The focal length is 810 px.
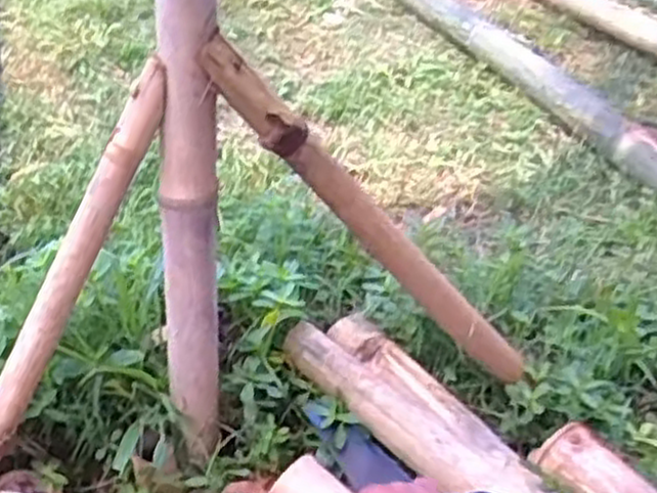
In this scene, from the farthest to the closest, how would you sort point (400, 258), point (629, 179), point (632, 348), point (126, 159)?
1. point (629, 179)
2. point (632, 348)
3. point (400, 258)
4. point (126, 159)

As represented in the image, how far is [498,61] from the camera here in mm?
1766

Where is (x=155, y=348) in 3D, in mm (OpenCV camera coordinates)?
(-215, 126, 984)

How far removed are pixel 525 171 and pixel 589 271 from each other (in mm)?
326

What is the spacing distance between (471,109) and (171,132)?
1018 mm

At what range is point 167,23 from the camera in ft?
2.279

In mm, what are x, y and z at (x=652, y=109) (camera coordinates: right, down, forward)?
(612, -262, 1672)

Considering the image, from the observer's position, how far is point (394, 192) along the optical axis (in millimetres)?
1404

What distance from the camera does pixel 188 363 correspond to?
885 millimetres

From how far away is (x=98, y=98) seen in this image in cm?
158.9

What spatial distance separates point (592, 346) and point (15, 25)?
1501mm

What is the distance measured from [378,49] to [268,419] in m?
1.143

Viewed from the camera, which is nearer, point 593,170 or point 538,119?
point 593,170

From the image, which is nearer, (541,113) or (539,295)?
(539,295)

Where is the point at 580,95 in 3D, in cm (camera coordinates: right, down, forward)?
(44.0, -26.8, 152.9)

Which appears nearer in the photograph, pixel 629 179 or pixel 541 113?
pixel 629 179

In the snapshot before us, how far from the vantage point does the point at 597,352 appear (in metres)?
1.033

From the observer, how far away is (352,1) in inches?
83.76

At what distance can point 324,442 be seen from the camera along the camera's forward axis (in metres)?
0.946

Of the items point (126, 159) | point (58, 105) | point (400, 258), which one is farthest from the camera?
point (58, 105)

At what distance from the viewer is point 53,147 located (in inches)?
55.67

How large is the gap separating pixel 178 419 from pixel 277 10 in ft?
4.584

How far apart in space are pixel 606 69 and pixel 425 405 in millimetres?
1123
